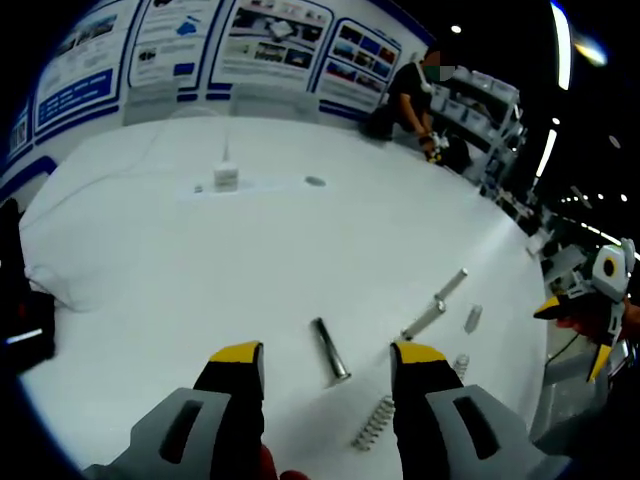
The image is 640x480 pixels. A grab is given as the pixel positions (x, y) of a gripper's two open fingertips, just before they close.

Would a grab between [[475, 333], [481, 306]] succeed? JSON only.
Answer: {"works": false, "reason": "slips"}

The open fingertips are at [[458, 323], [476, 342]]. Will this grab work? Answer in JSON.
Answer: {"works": false, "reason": "slips"}

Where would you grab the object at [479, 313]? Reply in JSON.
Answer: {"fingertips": [[464, 311], [481, 328]]}

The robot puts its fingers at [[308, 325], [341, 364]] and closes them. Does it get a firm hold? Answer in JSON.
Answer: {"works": false, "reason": "finger_hits_object"}

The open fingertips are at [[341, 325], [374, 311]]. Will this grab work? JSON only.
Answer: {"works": false, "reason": "misses"}

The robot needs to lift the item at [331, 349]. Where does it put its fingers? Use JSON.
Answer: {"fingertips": [[310, 357], [342, 344]]}

